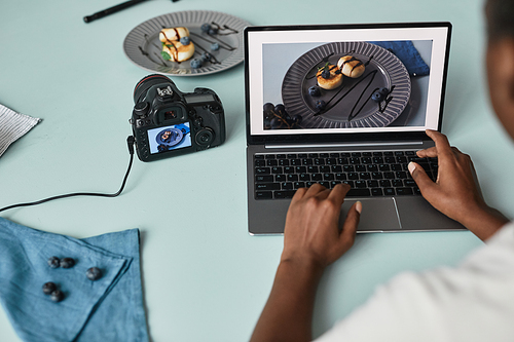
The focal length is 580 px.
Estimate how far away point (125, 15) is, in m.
1.31
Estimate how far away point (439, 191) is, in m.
0.83
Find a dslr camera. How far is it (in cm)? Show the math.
Pixel: (174, 119)
Edges: (132, 114), (224, 125)
Span in the image = sqrt((224 - 132)**2 + (125 - 114)**2) = 93 px
Real span ~ 14.6 cm
Depth = focal length * real span / span in the image = 580 * 14.6 / 93 = 91.1 cm
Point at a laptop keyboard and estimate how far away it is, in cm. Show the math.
Pixel: (338, 172)
Edges: (256, 174), (435, 172)
Span in the image = sqrt((435 - 256)**2 + (174 - 172)**2) = 179 px
Real span ~ 27.3 cm
Depth = focal length * real span / span in the image = 580 * 27.3 / 179 = 88.5 cm
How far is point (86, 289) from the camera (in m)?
0.77
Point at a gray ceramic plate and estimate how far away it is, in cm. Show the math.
Pixel: (203, 41)
Edges: (123, 47), (242, 38)
Span in the image = sqrt((242 - 123)**2 + (47 - 38)**2) = 119 px
Real span ~ 23.9 cm
Depth = focal length * real span / span in the image = 580 * 23.9 / 119 = 116.5 cm
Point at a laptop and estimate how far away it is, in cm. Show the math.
Pixel: (343, 119)
Edges: (249, 205), (448, 23)
Span in the image = sqrt((448 - 249)**2 + (205 - 23)**2) = 270 px
Real span ~ 42.1 cm
Depth = focal length * real span / span in the image = 580 * 42.1 / 270 = 90.4 cm
